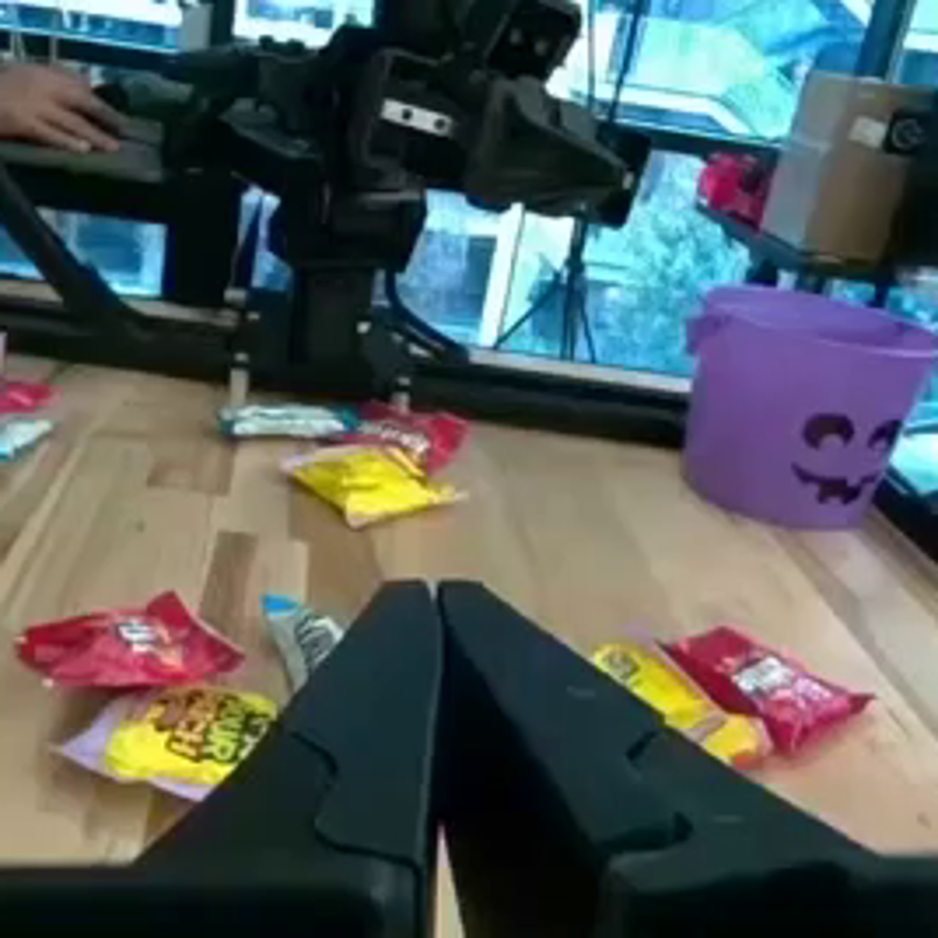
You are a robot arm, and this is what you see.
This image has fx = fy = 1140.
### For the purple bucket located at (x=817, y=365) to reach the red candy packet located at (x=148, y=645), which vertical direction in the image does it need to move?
Down

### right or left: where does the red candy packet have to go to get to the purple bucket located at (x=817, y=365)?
Right

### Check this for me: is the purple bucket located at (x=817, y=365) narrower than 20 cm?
Yes

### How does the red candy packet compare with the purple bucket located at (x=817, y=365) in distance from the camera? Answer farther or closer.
Closer

